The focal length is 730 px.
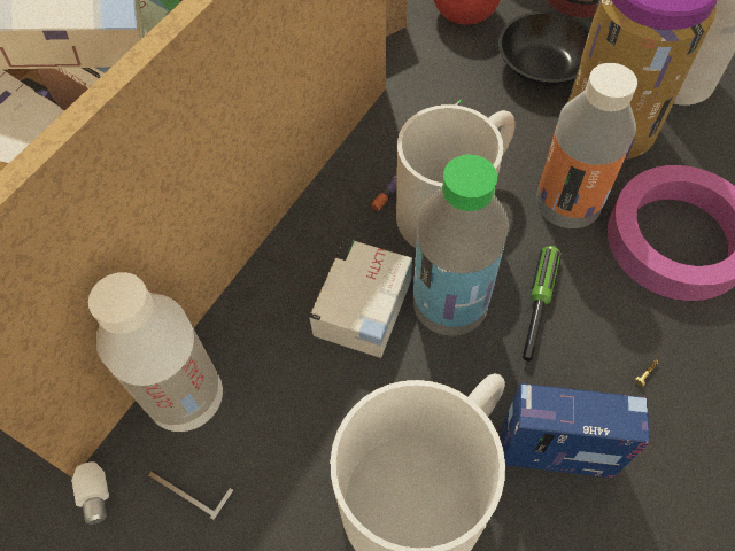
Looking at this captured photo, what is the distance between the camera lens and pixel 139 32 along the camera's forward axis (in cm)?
45.0

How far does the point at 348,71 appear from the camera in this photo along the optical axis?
0.563m

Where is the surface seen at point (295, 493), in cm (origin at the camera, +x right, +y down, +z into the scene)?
(-4.6, 14.1, 47.3)

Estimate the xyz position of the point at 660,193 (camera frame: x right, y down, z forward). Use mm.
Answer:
(231, -65, 570)

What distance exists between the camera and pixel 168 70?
0.377 m

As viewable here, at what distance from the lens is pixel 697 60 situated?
577mm

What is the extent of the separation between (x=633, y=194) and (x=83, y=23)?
0.398 m

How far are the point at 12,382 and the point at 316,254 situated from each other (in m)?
0.242

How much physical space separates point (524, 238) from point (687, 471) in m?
0.201

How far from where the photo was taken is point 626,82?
0.464 metres

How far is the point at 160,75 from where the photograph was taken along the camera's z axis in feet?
1.225

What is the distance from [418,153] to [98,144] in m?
0.259

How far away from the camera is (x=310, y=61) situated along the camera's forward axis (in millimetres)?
504

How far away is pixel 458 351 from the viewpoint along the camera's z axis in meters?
0.519

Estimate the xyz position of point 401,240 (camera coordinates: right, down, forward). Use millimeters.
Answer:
(26, -27, 566)

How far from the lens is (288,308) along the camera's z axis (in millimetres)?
539

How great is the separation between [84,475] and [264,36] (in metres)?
0.295

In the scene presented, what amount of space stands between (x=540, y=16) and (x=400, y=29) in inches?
5.02
